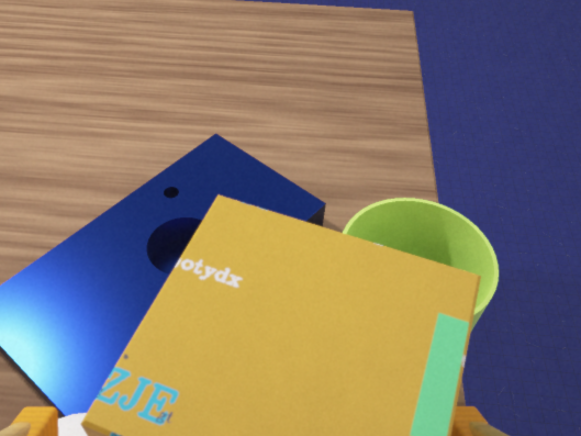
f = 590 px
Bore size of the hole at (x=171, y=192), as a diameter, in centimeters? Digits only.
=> 1.0
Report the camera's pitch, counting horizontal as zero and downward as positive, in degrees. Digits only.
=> 50
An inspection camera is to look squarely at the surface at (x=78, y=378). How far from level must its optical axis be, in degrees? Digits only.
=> 90
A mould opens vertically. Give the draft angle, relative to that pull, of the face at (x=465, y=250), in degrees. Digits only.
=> 1
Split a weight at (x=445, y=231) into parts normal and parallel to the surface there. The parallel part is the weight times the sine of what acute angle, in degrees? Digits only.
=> 89
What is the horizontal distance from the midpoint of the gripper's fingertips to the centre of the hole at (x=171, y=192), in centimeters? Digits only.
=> 21.2
